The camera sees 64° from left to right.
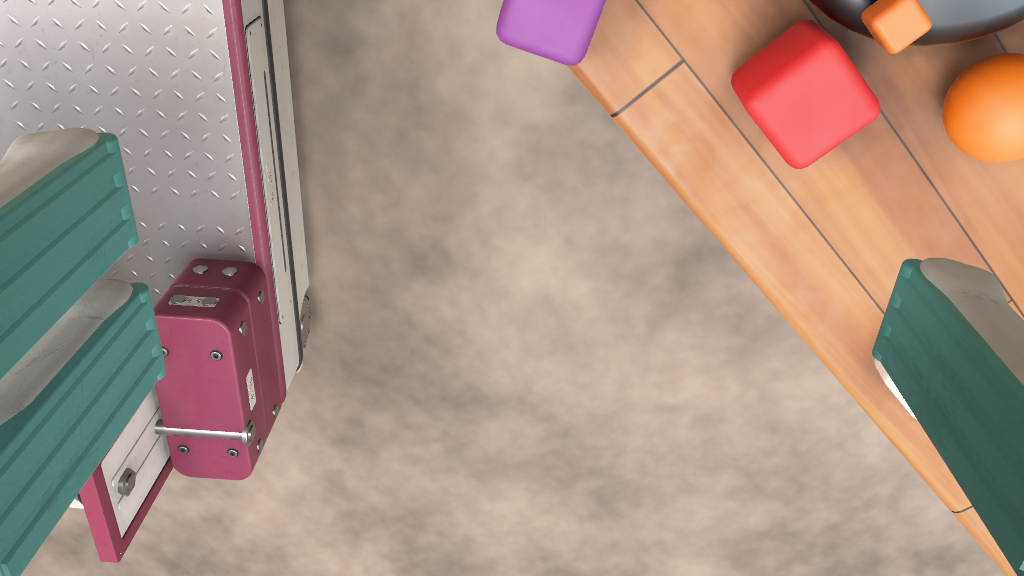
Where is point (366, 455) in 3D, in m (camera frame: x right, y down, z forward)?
(-0.305, 0.351, 1.705)

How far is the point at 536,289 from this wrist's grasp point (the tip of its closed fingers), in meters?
1.344

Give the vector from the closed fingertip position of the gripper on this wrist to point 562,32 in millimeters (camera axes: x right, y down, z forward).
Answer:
(26, -132, 290)

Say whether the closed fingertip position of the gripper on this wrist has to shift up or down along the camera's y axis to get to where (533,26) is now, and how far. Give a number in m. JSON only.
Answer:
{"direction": "up", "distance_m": 0.135}

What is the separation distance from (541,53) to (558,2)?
0.028 meters

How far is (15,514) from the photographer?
102 mm

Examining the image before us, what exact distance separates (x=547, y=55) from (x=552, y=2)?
0.028 m

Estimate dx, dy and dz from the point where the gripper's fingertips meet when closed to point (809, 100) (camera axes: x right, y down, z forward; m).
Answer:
(0.156, -0.098, 0.297)

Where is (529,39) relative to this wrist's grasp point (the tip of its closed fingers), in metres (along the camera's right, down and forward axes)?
(0.009, -0.129, 0.293)

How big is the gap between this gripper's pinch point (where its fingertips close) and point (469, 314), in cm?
138.1

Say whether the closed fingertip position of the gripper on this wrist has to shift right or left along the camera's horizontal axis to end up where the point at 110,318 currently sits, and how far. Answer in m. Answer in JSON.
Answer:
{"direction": "left", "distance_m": 0.062}

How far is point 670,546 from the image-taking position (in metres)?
1.805

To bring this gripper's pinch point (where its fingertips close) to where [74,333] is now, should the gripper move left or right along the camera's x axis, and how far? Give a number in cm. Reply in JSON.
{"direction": "left", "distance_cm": 6.5}

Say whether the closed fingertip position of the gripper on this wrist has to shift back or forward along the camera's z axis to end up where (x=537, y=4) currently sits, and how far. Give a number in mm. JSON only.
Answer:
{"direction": "forward", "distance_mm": 283}

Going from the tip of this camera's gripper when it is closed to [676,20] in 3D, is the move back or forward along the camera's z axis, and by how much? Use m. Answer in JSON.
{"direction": "forward", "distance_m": 0.333}

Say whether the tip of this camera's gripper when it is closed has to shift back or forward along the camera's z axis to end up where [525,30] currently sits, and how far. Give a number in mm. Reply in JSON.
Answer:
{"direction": "forward", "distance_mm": 291}

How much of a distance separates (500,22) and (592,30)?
4.8cm

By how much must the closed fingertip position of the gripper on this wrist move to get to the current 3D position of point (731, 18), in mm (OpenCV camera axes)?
(124, -153, 331)

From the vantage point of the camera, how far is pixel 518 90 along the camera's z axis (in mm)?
1287

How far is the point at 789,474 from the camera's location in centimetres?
167.9
